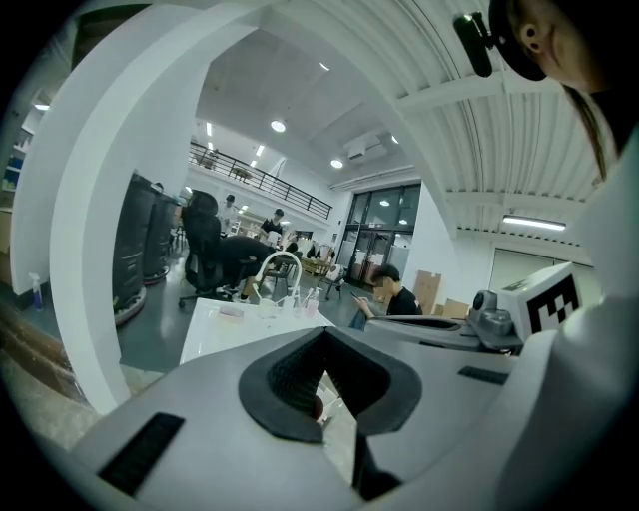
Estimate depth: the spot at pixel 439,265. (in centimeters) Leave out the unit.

358.6

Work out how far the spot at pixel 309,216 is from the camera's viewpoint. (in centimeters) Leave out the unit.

697.5

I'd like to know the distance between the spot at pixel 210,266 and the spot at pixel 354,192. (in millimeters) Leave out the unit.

7056

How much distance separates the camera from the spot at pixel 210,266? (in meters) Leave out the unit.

1.097

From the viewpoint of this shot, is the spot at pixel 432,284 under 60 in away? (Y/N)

N

